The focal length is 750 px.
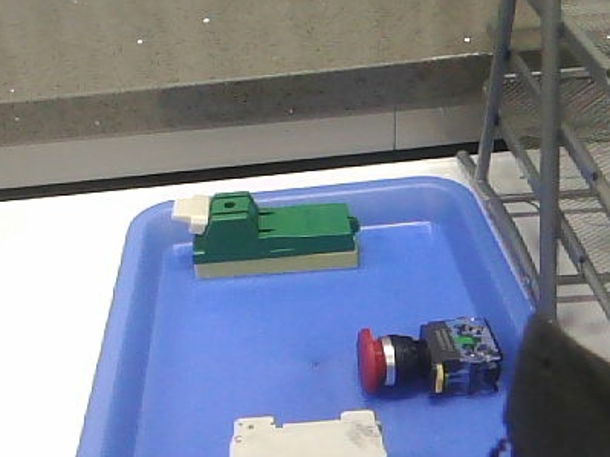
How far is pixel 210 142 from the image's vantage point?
642 mm

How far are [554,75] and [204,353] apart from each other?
0.860ft

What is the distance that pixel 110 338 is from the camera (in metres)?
0.457

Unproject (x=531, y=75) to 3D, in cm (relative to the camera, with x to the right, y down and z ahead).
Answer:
(13.9, -9.5, 47.6)

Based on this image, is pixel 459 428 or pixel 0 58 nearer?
pixel 459 428

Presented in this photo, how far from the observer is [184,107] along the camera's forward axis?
24.36 inches

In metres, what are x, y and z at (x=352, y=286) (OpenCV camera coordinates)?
(0.032, 0.040, 0.523)

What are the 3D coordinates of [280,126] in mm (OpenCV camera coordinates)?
(-21, -87, 637)

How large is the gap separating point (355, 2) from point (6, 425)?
0.502 m

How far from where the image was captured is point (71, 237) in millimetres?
599

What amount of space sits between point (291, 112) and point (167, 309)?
0.208 metres

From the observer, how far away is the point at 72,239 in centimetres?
59.6

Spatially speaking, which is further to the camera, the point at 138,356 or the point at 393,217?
the point at 393,217

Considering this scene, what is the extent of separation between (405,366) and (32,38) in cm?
51.3

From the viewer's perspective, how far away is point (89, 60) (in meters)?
0.662

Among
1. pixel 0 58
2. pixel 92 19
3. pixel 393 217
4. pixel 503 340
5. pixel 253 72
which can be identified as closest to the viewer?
pixel 503 340

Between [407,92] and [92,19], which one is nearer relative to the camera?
[407,92]

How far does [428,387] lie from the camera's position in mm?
441

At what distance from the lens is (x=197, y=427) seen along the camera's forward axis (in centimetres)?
42.8

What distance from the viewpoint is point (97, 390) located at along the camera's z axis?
0.421m

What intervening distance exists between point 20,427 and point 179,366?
100 mm

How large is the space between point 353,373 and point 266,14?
40.6cm

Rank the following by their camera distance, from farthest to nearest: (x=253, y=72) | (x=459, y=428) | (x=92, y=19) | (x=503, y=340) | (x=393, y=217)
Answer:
(x=92, y=19) → (x=253, y=72) → (x=393, y=217) → (x=503, y=340) → (x=459, y=428)
